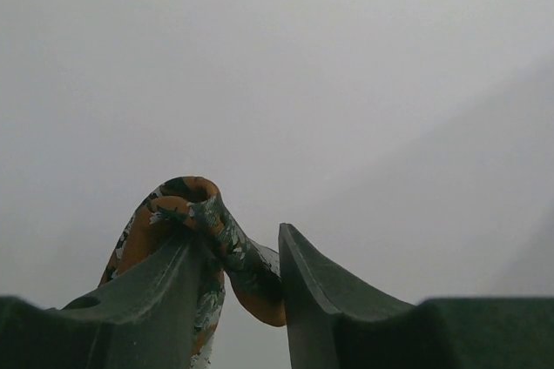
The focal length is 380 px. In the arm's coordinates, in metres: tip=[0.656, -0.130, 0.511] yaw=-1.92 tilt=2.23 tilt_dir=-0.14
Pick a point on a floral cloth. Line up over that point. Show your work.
Floral cloth: at (200, 216)
Spot straight below the gripper: (226, 284)
Gap right in the image ≈ -0.017 m
Gap up in the image ≈ -0.019 m (measured in the arm's xy plane; from this camera angle, the point appears above the landing spot)
Image right, in the arm's axes = (cos(yaw), sin(yaw)) = (cos(-1.92), sin(-1.92)) = (-0.342, -0.940)
Image up, in the arm's axes = (-sin(yaw), cos(yaw)) = (0.940, -0.342)
Move = gap right × image right + gap up × image up = -0.017 × (-0.342, -0.940) + (-0.019) × (0.940, -0.342) = (-0.012, 0.022) m
New position = tip + move = (0.656, -0.130) + (-0.012, 0.022) = (0.644, -0.108) m
Length of the move = √((-0.012)² + 0.022²) = 0.025 m
Lined up already (within 0.02 m)? 0.025 ≥ 0.02, so no
